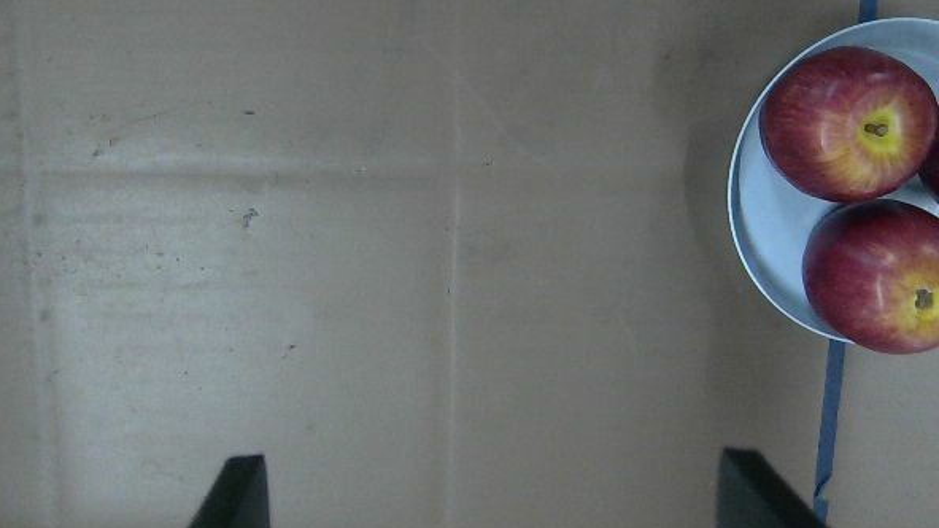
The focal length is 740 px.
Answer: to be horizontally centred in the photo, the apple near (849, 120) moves left.
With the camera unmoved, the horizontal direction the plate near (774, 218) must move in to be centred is left.
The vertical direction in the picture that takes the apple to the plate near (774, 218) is down.
